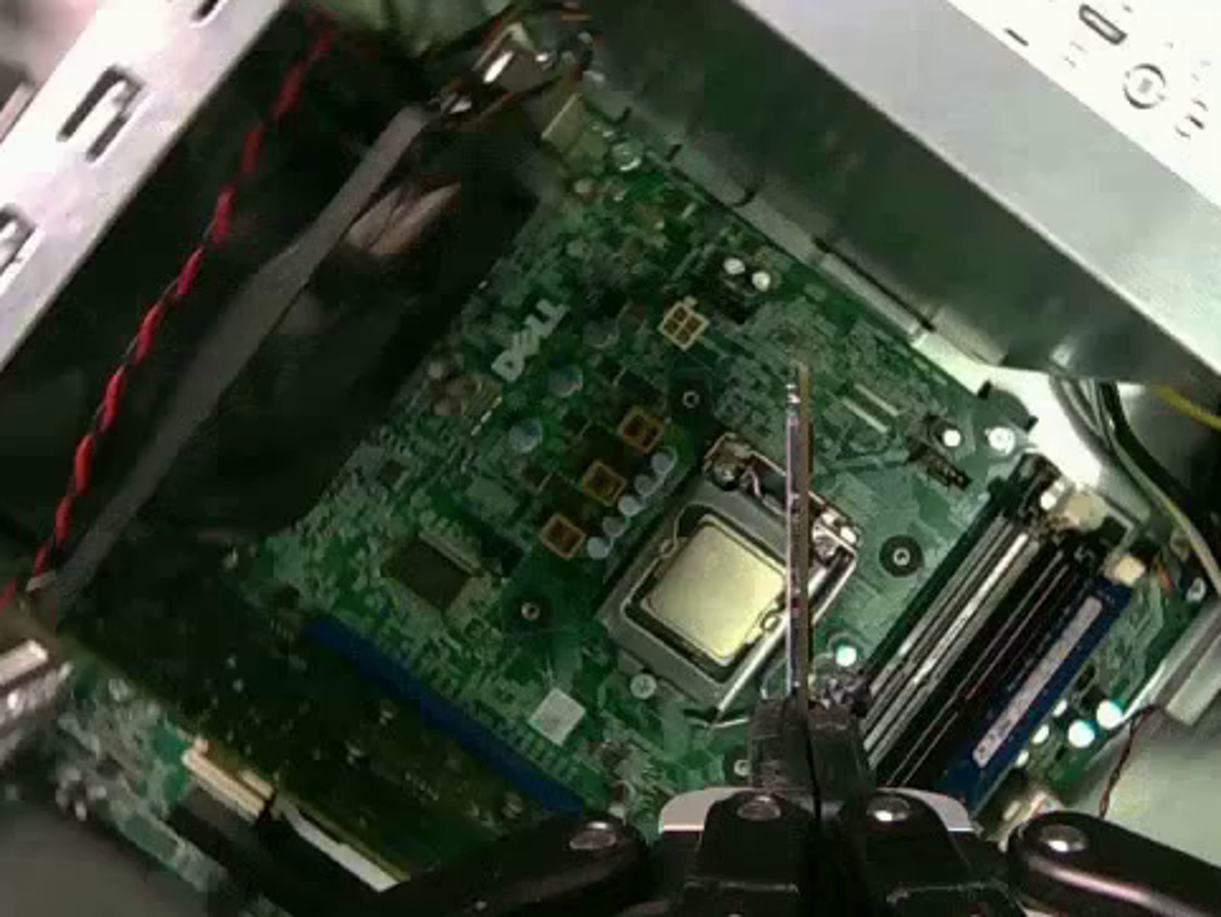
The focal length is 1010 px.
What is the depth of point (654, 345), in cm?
28.5
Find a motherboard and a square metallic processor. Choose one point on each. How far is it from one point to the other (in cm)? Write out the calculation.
Motherboard: pixel (518, 624), depth ≈ 28.4 cm
Square metallic processor: pixel (720, 586), depth ≈ 28.1 cm
Difference in the image plane ≈ 5.9 cm
Depth difference = 28.4 - 28.1 = 0.3 cm
Total distance = √(difference in the image plane² + depth difference²) = √(5.9² + 0.3²) = 5.9 cm
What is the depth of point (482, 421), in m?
0.28
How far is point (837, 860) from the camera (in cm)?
11.4
